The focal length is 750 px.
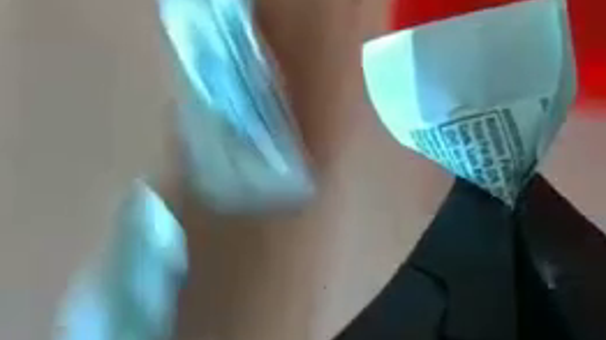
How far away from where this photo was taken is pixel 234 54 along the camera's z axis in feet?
0.648

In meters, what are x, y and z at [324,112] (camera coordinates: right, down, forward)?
(0.007, -0.016, 0.206)

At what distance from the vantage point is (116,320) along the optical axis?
20.9cm

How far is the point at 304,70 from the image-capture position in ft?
0.671

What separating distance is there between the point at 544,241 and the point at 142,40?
14.5cm

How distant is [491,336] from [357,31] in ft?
0.490

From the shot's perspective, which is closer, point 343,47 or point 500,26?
point 500,26

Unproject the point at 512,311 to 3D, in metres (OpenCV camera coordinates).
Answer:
(0.019, 0.013, 0.066)

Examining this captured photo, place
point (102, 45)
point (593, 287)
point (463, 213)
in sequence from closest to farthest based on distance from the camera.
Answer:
point (593, 287)
point (463, 213)
point (102, 45)

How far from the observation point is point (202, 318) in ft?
0.696

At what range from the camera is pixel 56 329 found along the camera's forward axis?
0.211 m

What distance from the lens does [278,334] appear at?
8.40 inches

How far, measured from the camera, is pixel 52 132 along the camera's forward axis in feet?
0.671

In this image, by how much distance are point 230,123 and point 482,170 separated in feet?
0.392

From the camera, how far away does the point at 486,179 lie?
0.091 m

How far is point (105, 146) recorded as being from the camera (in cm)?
20.5

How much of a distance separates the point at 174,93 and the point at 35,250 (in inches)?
2.06

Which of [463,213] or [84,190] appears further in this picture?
[84,190]

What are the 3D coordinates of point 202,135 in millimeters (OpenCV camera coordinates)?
(-25, -10, 205)

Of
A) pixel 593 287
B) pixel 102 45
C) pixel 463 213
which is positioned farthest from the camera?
pixel 102 45

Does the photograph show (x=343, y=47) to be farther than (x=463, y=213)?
Yes

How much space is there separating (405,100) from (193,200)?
125mm
